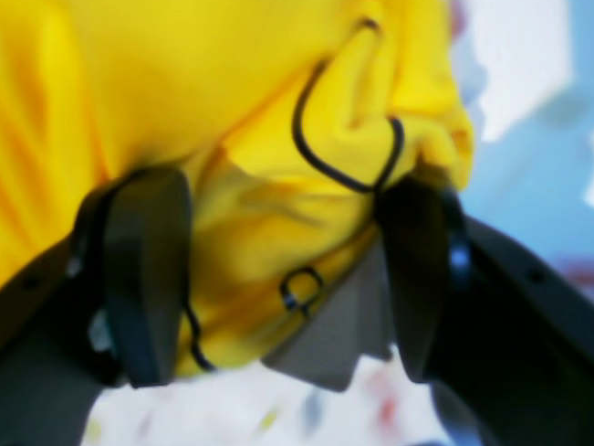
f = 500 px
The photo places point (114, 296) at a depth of 80 mm.
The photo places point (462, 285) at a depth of 79 mm.
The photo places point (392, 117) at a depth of 99 mm.
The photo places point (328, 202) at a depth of 103 mm.
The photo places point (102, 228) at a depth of 83 mm.
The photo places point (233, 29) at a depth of 102 mm.
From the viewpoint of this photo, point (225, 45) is 104 mm away.
